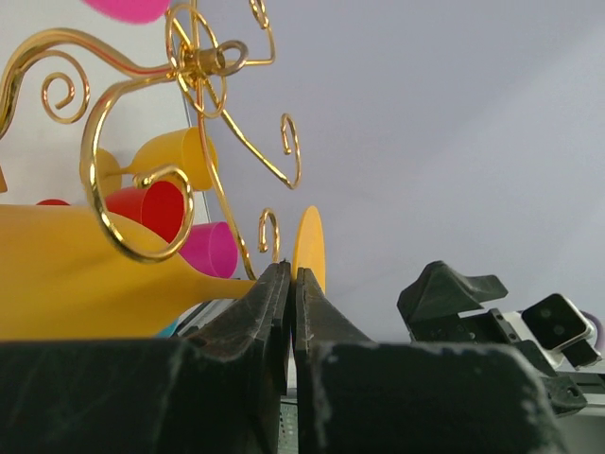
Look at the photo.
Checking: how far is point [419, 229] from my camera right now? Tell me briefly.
Somewhere near 78.4 centimeters.

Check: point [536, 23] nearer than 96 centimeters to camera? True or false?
true

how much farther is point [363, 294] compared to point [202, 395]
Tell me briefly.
About 81.2 centimeters.

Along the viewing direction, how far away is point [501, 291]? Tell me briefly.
Approximately 33.2 centimeters.

